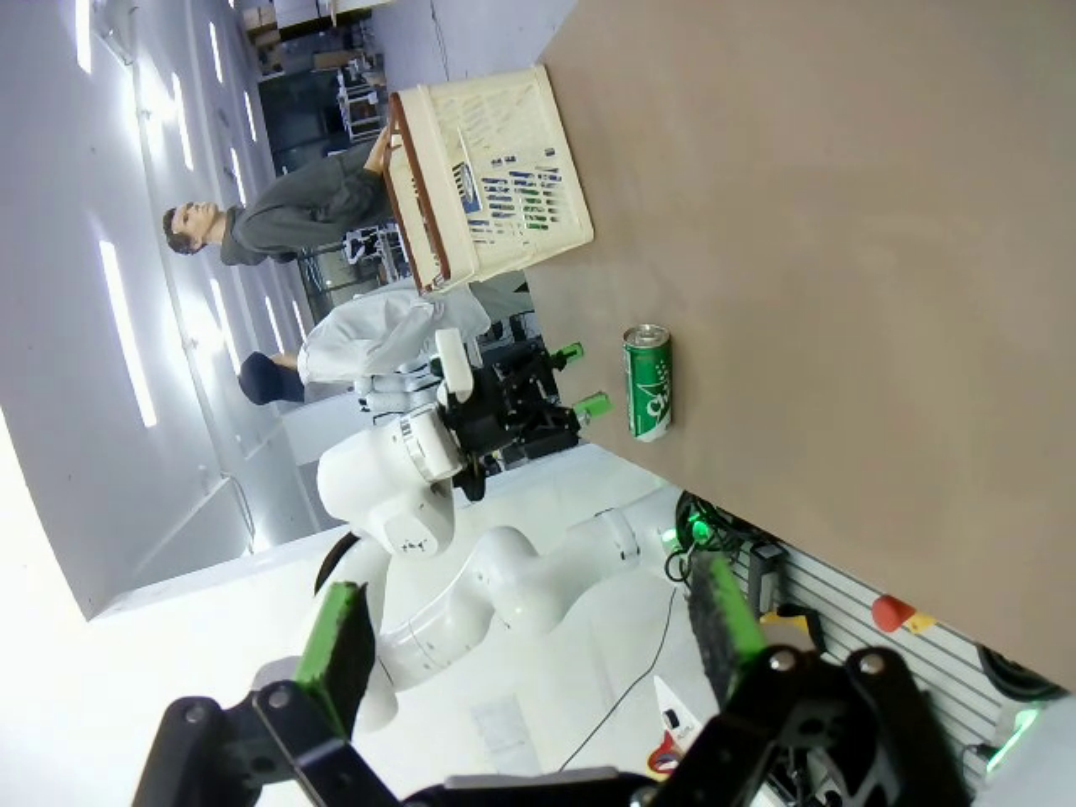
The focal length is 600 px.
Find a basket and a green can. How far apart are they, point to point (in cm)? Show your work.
Basket: at (479, 172), depth ≈ 70.7 cm
Green can: at (648, 348), depth ≈ 64.5 cm
Gap in the image plane ≈ 29.9 cm
Depth gap = 70.7 - 64.5 = 6.2 cm
Total distance = √(gap in the image plane² + depth gap²) = √(29.9² + 6.2²) = 30.5 cm
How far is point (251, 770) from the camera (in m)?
0.09
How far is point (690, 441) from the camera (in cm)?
69.4
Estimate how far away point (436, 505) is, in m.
0.69
